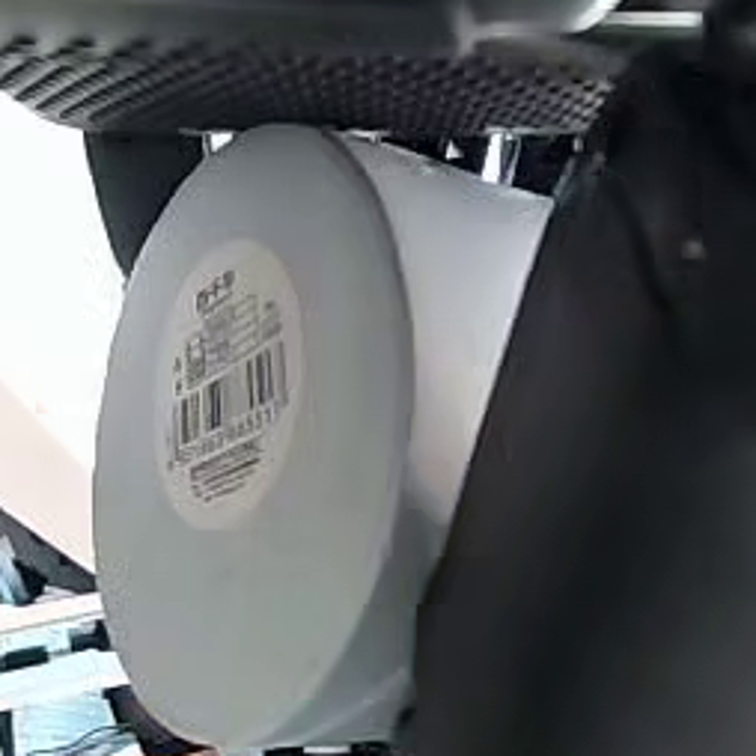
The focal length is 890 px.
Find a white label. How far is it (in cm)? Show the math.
Location: (233, 349)
Edge pixels: (212, 529), (248, 243)
Apparent span = √((248 - 212)² + (529 - 243)²) = 288 px
Real span ≈ 3.0 cm
Distance from the camera = focal length · real span / apparent span = 890 · 3.0 / 288 = 9.3 cm
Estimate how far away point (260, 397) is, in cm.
8.7
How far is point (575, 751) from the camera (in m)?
0.056
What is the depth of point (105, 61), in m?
0.073
